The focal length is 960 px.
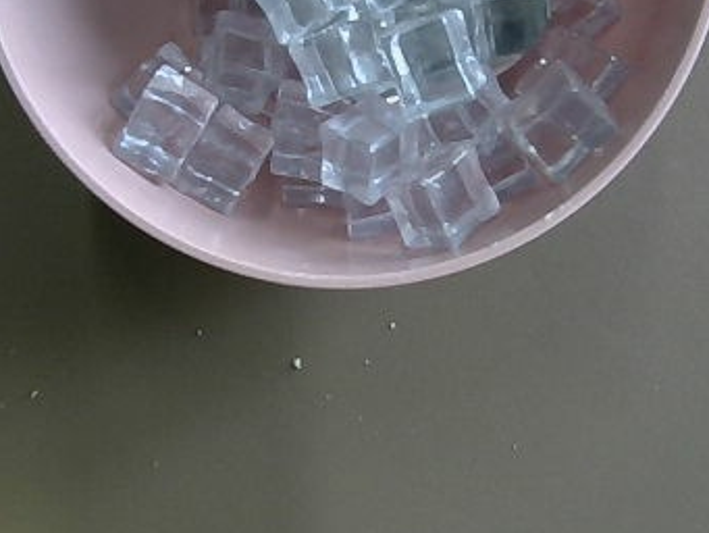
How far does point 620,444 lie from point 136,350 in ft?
0.59

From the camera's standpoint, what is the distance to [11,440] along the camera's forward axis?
0.36 meters

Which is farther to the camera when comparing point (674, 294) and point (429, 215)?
point (674, 294)

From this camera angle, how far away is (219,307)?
1.166ft

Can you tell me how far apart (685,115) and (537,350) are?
99mm

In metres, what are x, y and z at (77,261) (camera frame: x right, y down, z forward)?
(-0.103, -0.002, 0.358)

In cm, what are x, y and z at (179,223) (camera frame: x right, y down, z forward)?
(-4.9, -1.2, 26.9)

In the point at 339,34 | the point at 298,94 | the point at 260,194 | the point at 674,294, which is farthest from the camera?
the point at 674,294

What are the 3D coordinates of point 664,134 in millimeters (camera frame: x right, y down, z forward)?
(111, -47, 342)

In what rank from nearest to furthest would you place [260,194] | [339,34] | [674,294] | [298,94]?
[339,34] < [298,94] < [260,194] < [674,294]

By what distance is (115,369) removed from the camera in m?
0.36

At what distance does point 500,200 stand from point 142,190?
0.10m

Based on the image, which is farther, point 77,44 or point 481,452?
point 481,452

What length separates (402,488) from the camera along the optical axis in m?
0.35

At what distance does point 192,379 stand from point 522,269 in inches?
5.04

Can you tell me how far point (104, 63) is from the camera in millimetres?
300

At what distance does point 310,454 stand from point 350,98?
14.6 cm

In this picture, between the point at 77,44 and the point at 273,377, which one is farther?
the point at 273,377

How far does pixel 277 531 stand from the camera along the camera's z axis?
14.04 inches

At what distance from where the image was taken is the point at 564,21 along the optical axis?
0.984ft

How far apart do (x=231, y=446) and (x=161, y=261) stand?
0.07m

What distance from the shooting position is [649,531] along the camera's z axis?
34.8 cm

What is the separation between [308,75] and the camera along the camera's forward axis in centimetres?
26.8
